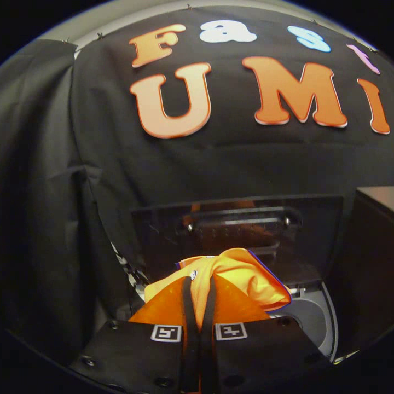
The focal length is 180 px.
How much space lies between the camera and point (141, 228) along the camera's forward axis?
37.1 cm

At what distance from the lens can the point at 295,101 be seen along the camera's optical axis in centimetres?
52.7

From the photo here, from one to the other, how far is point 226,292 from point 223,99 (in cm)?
70.8

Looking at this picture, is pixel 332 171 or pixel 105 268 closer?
pixel 332 171

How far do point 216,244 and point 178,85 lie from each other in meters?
0.71

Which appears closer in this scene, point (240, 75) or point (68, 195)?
point (240, 75)

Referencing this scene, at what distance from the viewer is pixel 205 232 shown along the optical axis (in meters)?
0.33

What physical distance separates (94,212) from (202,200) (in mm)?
589

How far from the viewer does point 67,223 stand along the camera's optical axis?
2.393 feet

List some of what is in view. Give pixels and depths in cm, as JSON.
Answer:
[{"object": "raised washing machine lid", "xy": [238, 229], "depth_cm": 31.2}]

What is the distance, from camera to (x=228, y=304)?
0.301 ft

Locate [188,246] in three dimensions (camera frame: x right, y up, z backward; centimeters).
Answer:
(-1.7, -11.5, -35.0)

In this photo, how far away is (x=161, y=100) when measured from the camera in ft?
2.13

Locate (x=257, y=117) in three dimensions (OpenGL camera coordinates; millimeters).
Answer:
(226, 344, -584)

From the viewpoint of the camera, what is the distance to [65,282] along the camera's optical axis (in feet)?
2.13

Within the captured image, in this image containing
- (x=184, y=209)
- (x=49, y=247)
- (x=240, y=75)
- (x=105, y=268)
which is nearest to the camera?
(x=184, y=209)

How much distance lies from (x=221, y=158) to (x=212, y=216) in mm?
413

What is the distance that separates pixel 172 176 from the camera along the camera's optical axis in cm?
74.8
